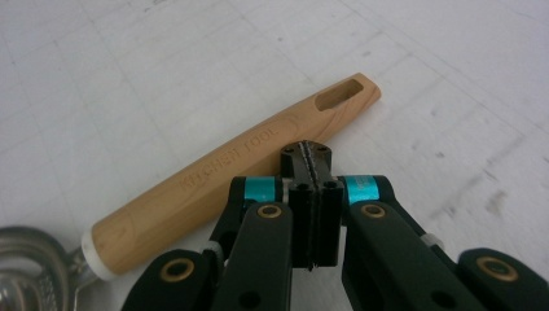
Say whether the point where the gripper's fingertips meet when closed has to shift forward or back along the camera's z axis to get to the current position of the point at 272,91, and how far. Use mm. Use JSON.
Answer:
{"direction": "forward", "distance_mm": 20}

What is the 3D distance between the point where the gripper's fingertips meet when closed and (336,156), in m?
0.018

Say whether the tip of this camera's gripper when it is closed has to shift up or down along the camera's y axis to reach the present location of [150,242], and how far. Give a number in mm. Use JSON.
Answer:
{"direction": "down", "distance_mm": 24}

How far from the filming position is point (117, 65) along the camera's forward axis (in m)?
0.149

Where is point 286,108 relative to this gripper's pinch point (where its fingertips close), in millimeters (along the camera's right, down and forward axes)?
(-3, -28, 15)

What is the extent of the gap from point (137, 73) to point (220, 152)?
0.075 m

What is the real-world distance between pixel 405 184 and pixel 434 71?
0.059m

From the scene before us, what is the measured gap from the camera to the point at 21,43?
0.535 ft

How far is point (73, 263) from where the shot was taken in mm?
102

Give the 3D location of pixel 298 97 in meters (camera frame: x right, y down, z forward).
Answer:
(0.011, -0.026, 0.129)

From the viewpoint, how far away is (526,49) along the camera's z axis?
0.130 metres

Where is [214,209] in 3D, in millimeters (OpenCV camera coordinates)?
(-20, 18, 95)

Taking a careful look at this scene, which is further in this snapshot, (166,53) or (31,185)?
(166,53)

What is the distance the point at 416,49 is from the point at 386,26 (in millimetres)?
21

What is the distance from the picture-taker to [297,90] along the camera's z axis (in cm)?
13.1

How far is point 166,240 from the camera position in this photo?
10.0 cm

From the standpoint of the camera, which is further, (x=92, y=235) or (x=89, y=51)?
(x=89, y=51)

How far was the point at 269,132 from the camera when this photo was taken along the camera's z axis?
0.100m

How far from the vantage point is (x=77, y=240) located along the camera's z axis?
0.360ft

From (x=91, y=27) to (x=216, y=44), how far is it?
0.263 ft

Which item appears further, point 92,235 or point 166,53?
point 166,53

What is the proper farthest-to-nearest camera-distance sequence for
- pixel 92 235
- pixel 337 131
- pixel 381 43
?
pixel 381 43 → pixel 337 131 → pixel 92 235

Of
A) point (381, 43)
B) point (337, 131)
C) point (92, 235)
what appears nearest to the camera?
point (92, 235)

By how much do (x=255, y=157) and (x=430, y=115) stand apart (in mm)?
78

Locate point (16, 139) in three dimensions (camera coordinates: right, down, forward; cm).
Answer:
(-12.4, -0.8, 13.4)

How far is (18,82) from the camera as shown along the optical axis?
150mm

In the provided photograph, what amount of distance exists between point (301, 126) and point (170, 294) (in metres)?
0.073
